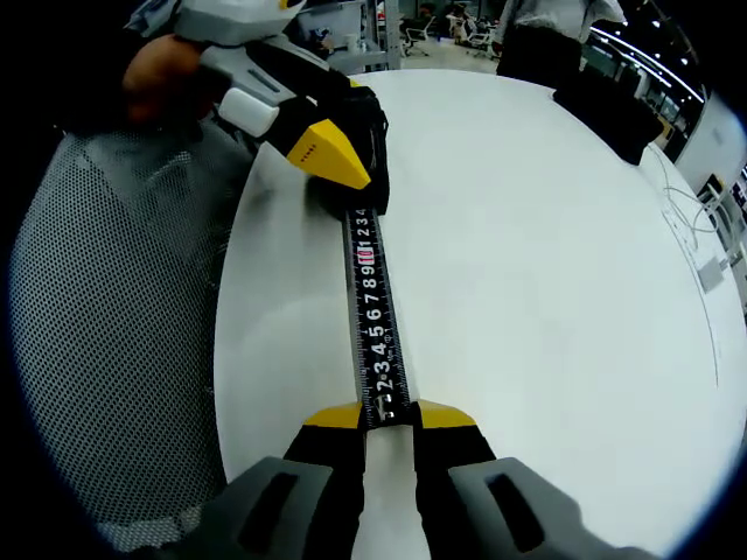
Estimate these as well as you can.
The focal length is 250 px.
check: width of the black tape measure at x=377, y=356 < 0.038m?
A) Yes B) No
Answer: A
